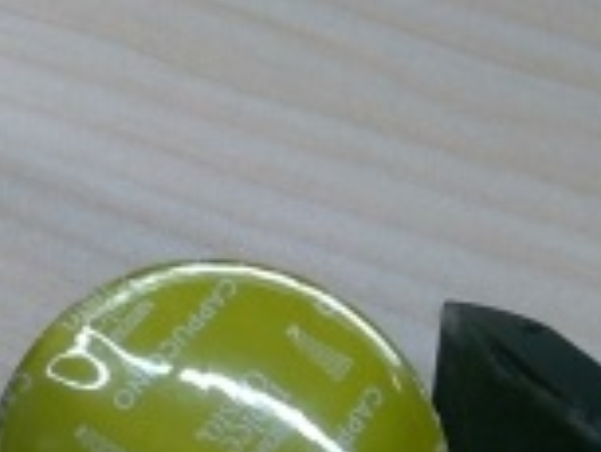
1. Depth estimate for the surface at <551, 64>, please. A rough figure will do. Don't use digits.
eighteen centimetres
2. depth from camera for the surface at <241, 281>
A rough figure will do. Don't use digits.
nine centimetres
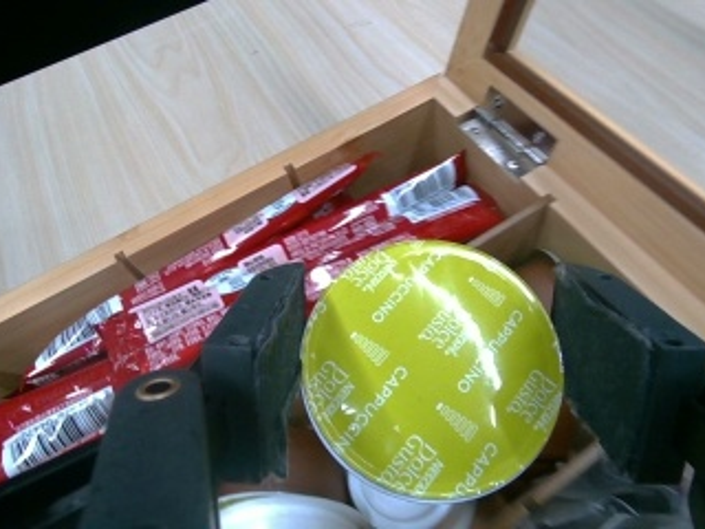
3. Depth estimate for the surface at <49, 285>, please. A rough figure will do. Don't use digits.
eighteen centimetres
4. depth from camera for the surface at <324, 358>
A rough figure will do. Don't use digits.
eight centimetres
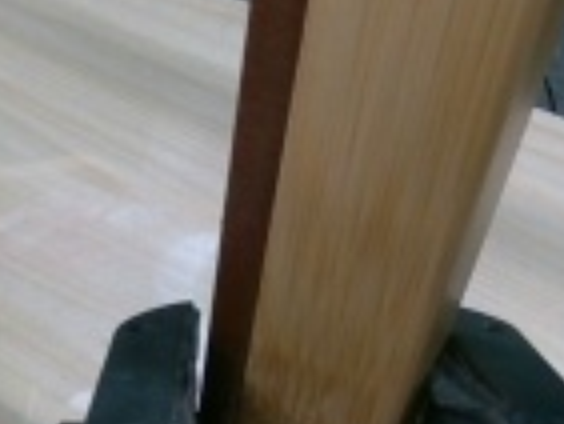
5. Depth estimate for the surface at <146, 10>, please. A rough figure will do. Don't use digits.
thirty-nine centimetres
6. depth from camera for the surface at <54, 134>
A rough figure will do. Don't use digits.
thirty-five centimetres
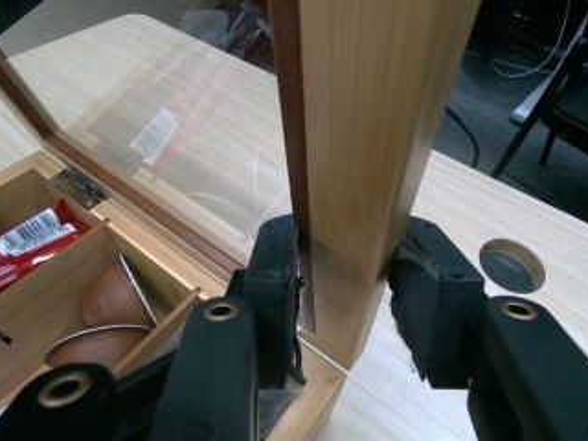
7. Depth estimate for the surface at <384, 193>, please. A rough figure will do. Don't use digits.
seven centimetres
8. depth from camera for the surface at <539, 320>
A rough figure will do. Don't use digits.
six centimetres
